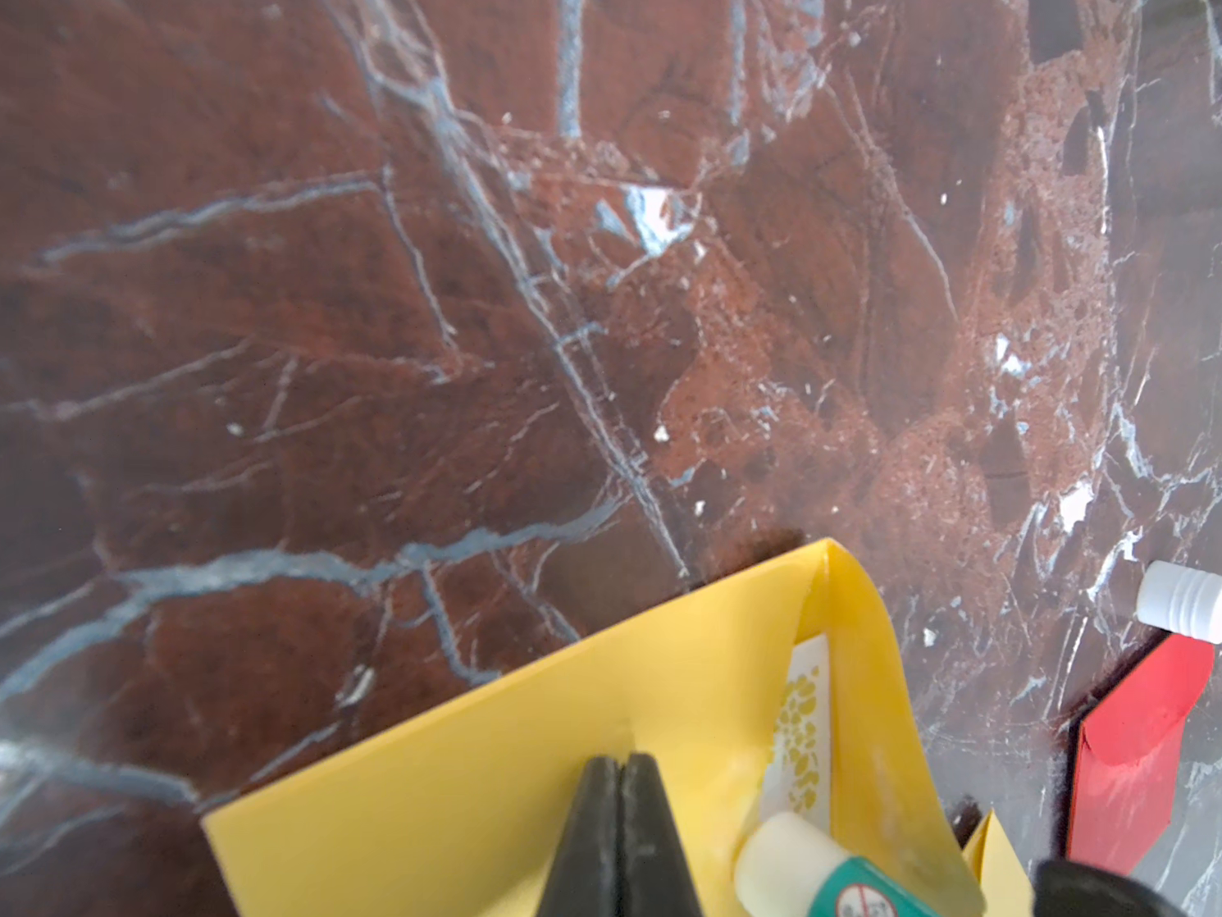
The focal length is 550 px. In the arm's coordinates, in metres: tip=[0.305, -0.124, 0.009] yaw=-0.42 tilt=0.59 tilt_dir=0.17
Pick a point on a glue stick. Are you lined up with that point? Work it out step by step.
Glue stick: at (842, 892)
Where the gripper would land: (606, 767)
Offset right in the image ≈ 0.036 m
Offset up in the image ≈ -0.021 m
Image right, in the arm's axes = (cos(yaw), sin(yaw)) = (cos(-0.42), sin(-0.42)) = (0.913, -0.408)
Image up, in the arm's axes = (-sin(yaw), cos(yaw)) = (0.408, 0.913)
Move = offset right × image right + offset up × image up = 0.036 × (0.913, -0.408) + (-0.021) × (0.408, 0.913) = (0.024, -0.034) m
Goal = tip + move = (0.305, -0.124) + (0.024, -0.034) = (0.329, -0.158) m
Distance to move = √(0.024² + (-0.034)²) = 0.042 m
Lined up (within 0.02 m)? 0.042 ≥ 0.02, so no
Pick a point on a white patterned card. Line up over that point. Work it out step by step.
White patterned card: at (801, 732)
Where the gripper would land: (606, 767)
Offset right in the image ≈ 0.048 m
Offset up in the image ≈ -0.007 m (measured parallel to the ground, though from here the point appears above the landing spot)
Image right, in the arm's axes = (cos(yaw), sin(yaw)) = (cos(-0.42), sin(-0.42)) = (0.913, -0.408)
Image up, in the arm's axes = (-sin(yaw), cos(yaw)) = (0.408, 0.913)
Move = offset right × image right + offset up × image up = 0.048 × (0.913, -0.408) + (-0.007) × (0.408, 0.913) = (0.041, -0.026) m
Goal = tip + move = (0.305, -0.124) + (0.041, -0.026) = (0.346, -0.150) m
Distance to move = √(0.041² + (-0.026)²) = 0.049 m
Lined up before moving (within 0.02 m)? 0.049 ≥ 0.02, so no
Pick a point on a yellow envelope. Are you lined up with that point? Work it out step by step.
Yellow envelope: at (474, 818)
Where the gripper would land: (606, 767)
Offset right in the image ≈ -0.024 m
Offset up in the image ≈ 0.001 m
Image right, in the arm's axes = (cos(yaw), sin(yaw)) = (cos(-0.42), sin(-0.42)) = (0.913, -0.408)
Image up, in the arm's axes = (-sin(yaw), cos(yaw)) = (0.408, 0.913)
Move = offset right × image right + offset up × image up = -0.024 × (0.913, -0.408) + 0.001 × (0.408, 0.913) = (-0.022, 0.011) m
Goal = tip + move = (0.305, -0.124) + (-0.022, 0.011) = (0.283, -0.113) m
Distance to move = √((-0.022)² + 0.011²) = 0.025 m
Lined up (within 0.02 m)? 0.025 ≥ 0.02, so no
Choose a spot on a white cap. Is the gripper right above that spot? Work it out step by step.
White cap: at (1189, 599)
Where the gripper would land: (606, 767)
Offset right in the image ≈ 0.235 m
Offset up in the image ≈ -0.010 m (measured parallel to the ground, though from here the point appears above the landing spot)
Image right, in the arm's axes = (cos(yaw), sin(yaw)) = (cos(-0.42), sin(-0.42)) = (0.913, -0.408)
Image up, in the arm's axes = (-sin(yaw), cos(yaw)) = (0.408, 0.913)
Move = offset right × image right + offset up × image up = 0.235 × (0.913, -0.408) + (-0.010) × (0.408, 0.913) = (0.210, -0.105) m
Goal = tip + move = (0.305, -0.124) + (0.210, -0.105) = (0.515, -0.229) m
Distance to move = √(0.210² + (-0.105)²) = 0.235 m
Lined up (within 0.02 m)? 0.235 ≥ 0.02, so no
